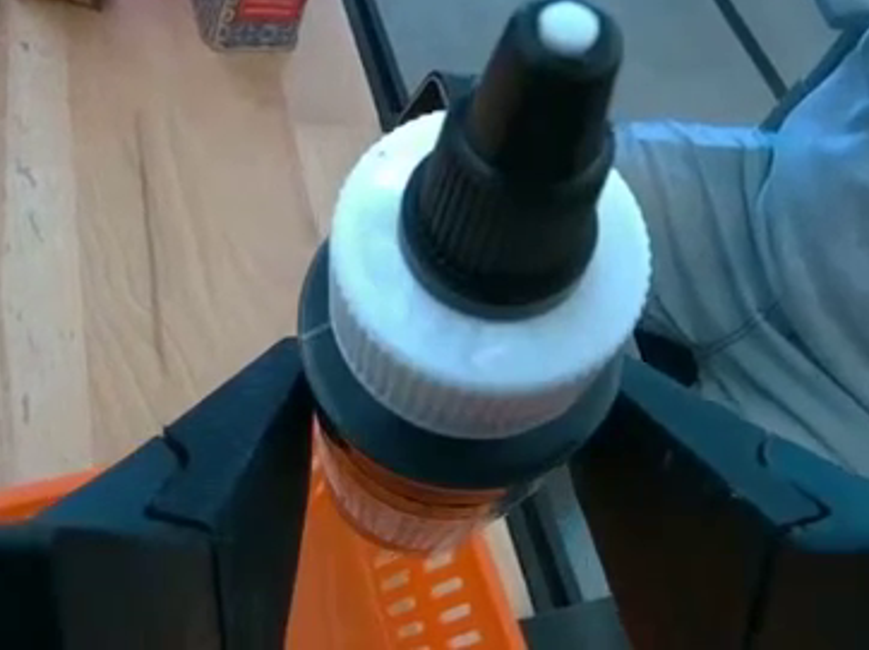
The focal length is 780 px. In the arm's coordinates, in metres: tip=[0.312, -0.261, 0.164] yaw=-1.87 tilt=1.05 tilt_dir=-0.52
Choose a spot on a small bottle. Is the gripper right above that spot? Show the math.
Small bottle: at (478, 255)
Where the gripper would land: (433, 361)
Error right in the picture ≈ -0.015 m (measured parallel to the ground, though from here the point appears right of the landing spot)
Error up in the picture ≈ -0.013 m (measured parallel to the ground, though from here the point appears above the landing spot)
Picture right, in the arm's axes = (cos(yaw), sin(yaw)) = (cos(-1.87), sin(-1.87)) = (-0.295, -0.956)
Picture up, in the arm's axes = (-sin(yaw), cos(yaw)) = (0.956, -0.295)
Move = error right · picture right + error up · picture up = -0.015 · (-0.295, -0.956) + (-0.013) · (0.956, -0.295) = (-0.008, 0.018) m
Goal = tip + move = (0.312, -0.261) + (-0.008, 0.018) = (0.304, -0.243) m
Length of the move = √((-0.008)² + 0.018²) = 0.01970 m
Lined up (within 0.02 m)? 0.01970 < 0.02, so yes
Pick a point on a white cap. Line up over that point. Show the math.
White cap: at (380, 363)
Where the gripper would land: (433, 361)
Error right in the picture ≈ -0.019 m
Error up in the picture ≈ -0.017 m
Picture right, in the arm's axes = (cos(yaw), sin(yaw)) = (cos(-1.87), sin(-1.87)) = (-0.295, -0.956)
Picture up, in the arm's axes = (-sin(yaw), cos(yaw)) = (0.956, -0.295)
Move = error right · picture right + error up · picture up = -0.019 · (-0.295, -0.956) + (-0.017) · (0.956, -0.295) = (-0.011, 0.023) m
Goal = tip + move = (0.312, -0.261) + (-0.011, 0.023) = (0.301, -0.238) m
Length of the move = √((-0.011)² + 0.023²) = 0.025 m
Lined up already (within 0.02 m)? 0.025 ≥ 0.02, so no
